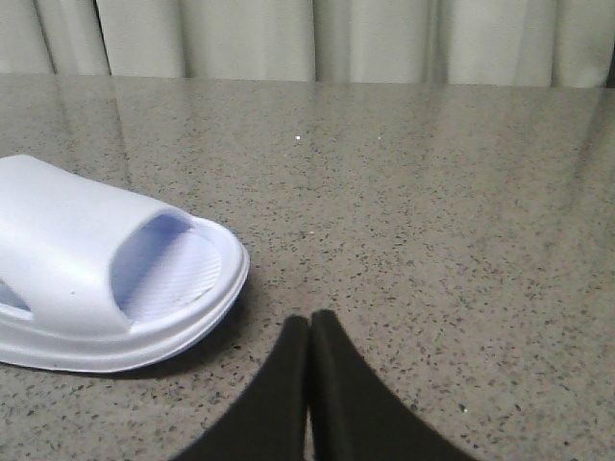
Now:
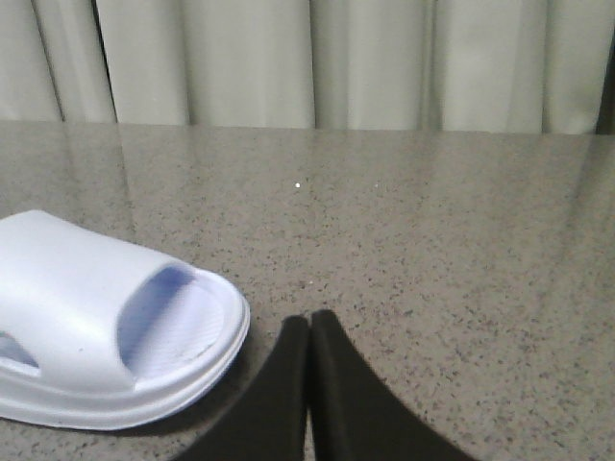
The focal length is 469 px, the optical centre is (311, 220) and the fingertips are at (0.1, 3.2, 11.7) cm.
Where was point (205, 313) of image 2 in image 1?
[203, 260]
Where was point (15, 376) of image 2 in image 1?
[7, 320]
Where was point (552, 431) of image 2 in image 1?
[557, 375]
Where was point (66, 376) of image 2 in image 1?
[60, 319]
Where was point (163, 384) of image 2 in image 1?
[160, 328]
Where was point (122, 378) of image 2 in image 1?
[117, 322]
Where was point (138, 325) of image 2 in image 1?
[135, 271]
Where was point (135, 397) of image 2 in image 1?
[130, 340]
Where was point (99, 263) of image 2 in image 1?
[91, 209]
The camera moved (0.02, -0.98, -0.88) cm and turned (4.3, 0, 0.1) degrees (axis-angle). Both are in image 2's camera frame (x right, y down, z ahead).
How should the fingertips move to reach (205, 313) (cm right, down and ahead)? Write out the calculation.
Match in image 1: (203, 260)
Lens distortion: small
Corrected for the turn = (203, 260) rotated by (-4.3, 0, -0.1) degrees = (202, 296)
Shift in y = 296 - 313 = -17 px
Pixels from centre = 296 - 220 = 76 px
Depth = (focal length * move down - pixels from centre * move ahead) / shift = (469 * (-0.98) - 76 * (-0.88)) / (-17) = (-459.62 - (-66.88)) / (-17) = -392.74 / (-17) = 23.1 cm
Right of the camera = (x - centre x) * depth / focal length = (205 - 311) * 23.1 / 469 = -5.2 cm
Down from the camera = (y - centre y) * depth / focal length = (313 - 220) * 23.1 / 469 = 4.6 cm
From the fingertips = (right, down, depth) - fingertips = (-5.2, 4.6, 23.1) - (0.1, 3.2, 11.7) = (-5.3, 1.4, 11.4) cm
Would closing now pinch that exact spot? no
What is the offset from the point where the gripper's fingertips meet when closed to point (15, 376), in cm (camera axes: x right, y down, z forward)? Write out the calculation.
Match in image 1: (7, 320)
Lens distortion: small
Corrected for the turn = (7, 320) rotated by (-4.3, 0, -0.1) degrees = (1, 358)
Shift in y = 358 - 376 = -18 px
Pixels from centre = 358 - 220 = 138 px
Depth = (focal length * move down - pixels from centre * move ahead) / shift = (469 * (-0.98) - 138 * (-0.88)) / (-18) = (-459.62 - (-121.44)) / (-18) = -338.18 / (-18) = 18.8 cm
Right of the camera ≈ -11.7 cm
Down from the camera ≈ 6.2 cm
From the fingertips = (right, down, depth) - fingertips = (-11.7, 6.2, 18.8) - (0.1, 3.2, 11.7) = (-11.8, 3.0, 7.1) cm
Would closing now pinch that exact spot? no
